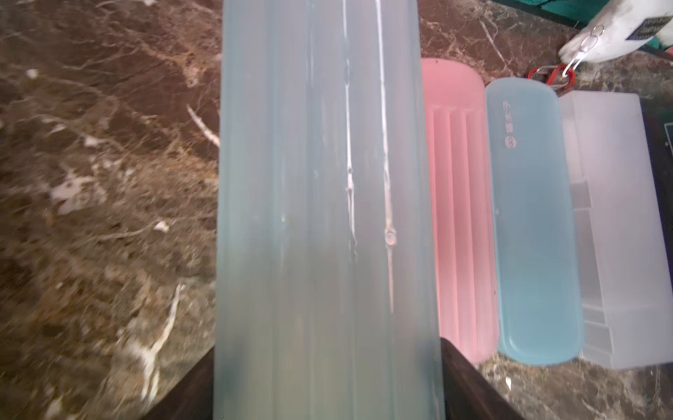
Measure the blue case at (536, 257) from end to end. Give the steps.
True size ≈ 21.9 cm
Endpoints: (528, 79), (542, 364)
Size in pixels = √((542 - 528)² + (364 - 79)²) = 285 px
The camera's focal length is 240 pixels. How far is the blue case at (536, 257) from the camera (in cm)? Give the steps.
Distance = focal length · true size / size in pixels = 240 · 21.9 / 285 = 18.4 cm
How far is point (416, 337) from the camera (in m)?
0.08
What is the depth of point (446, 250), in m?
0.17
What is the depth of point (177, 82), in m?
0.18
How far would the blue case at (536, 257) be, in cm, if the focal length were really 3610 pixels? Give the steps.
Distance = focal length · true size / size in pixels = 3610 · 21.9 / 285 = 277.4 cm
